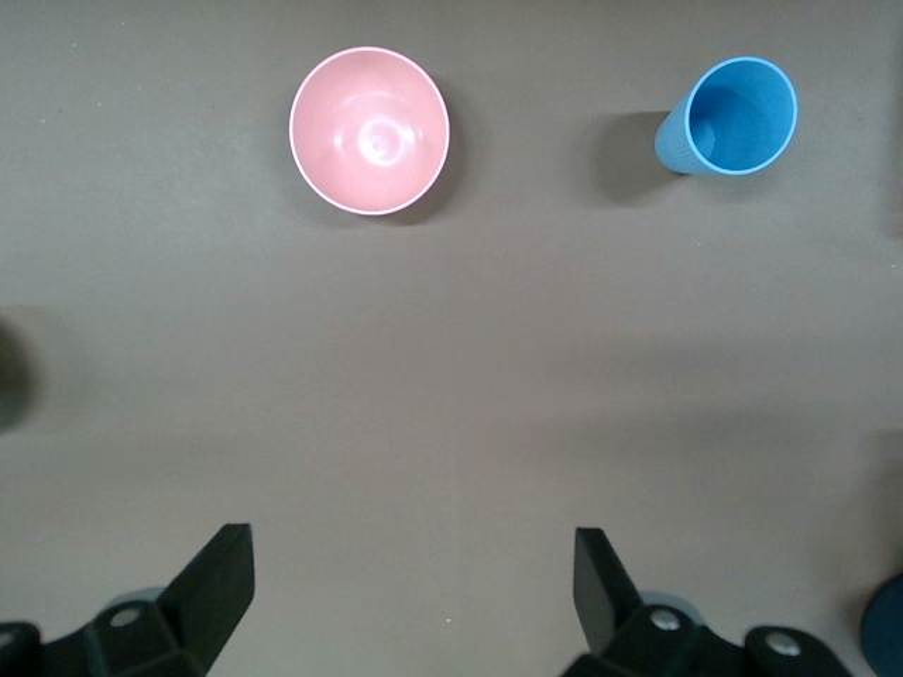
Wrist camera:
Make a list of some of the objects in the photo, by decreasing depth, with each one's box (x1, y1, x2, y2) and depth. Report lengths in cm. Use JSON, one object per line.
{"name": "pink bowl", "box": [289, 47, 450, 214], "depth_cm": 49.7}
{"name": "blue cup", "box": [655, 56, 797, 175], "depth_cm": 45.3}

